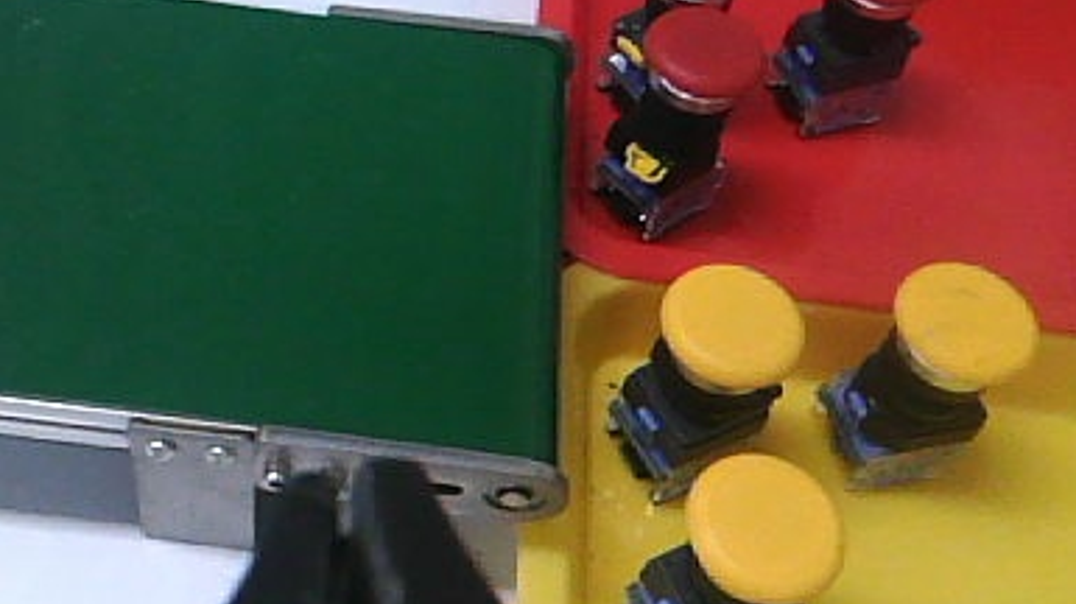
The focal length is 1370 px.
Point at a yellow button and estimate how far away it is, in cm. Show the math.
Location: (764, 527)
Edges: (691, 529), (842, 529)
Apparent size = 842 − 691 = 151 px
Real size ≈ 3.6 cm
Depth = focal length × real size ÷ apparent size = 1370 × 3.6 ÷ 151 = 32.7 cm
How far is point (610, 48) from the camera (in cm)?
50.1
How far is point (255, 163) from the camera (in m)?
0.404
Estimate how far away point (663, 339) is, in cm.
38.4
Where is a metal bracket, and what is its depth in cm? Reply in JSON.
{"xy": [199, 471], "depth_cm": 36.8}
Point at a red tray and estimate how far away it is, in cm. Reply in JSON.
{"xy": [1063, 135], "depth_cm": 51.5}
